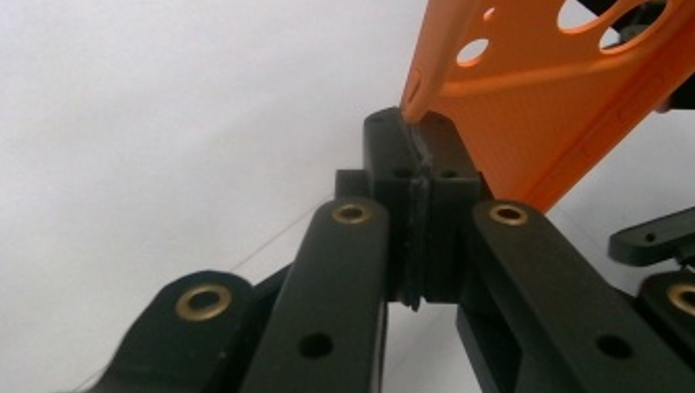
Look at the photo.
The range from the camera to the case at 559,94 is 0.123 meters.
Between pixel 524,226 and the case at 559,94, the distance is 0.065 meters.
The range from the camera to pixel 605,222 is 0.315 meters.
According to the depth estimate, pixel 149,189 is 0.241 meters from the camera.
